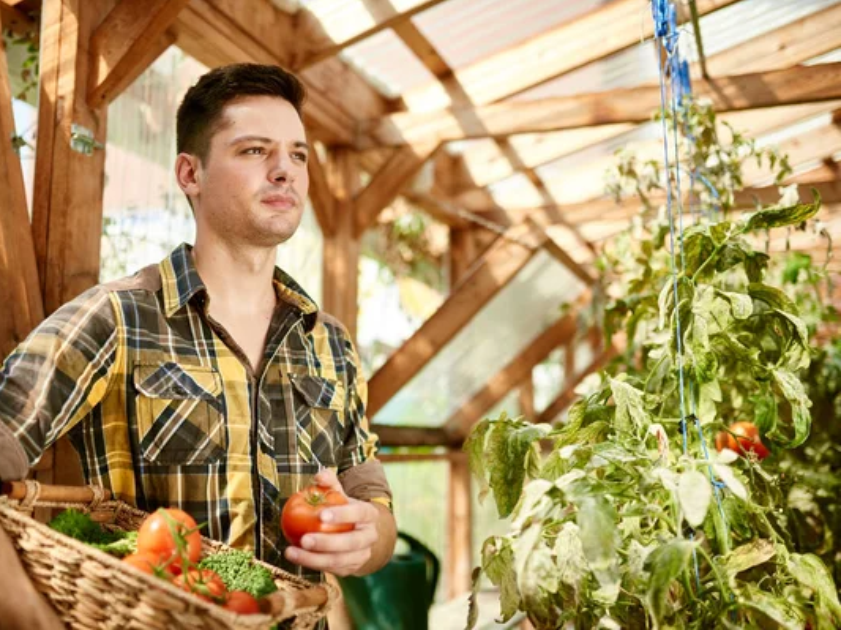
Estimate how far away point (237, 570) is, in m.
1.129
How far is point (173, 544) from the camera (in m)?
1.085
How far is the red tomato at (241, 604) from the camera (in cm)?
100.9
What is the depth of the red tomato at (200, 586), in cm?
102.1
